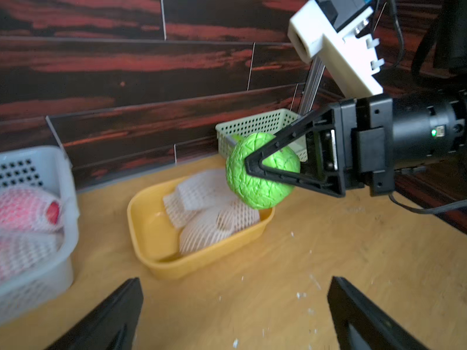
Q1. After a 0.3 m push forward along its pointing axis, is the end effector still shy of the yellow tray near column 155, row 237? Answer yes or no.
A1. No.

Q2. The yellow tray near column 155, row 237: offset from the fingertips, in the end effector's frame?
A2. Left by 5.5 in, then down by 6.5 in, then forward by 8.3 in.

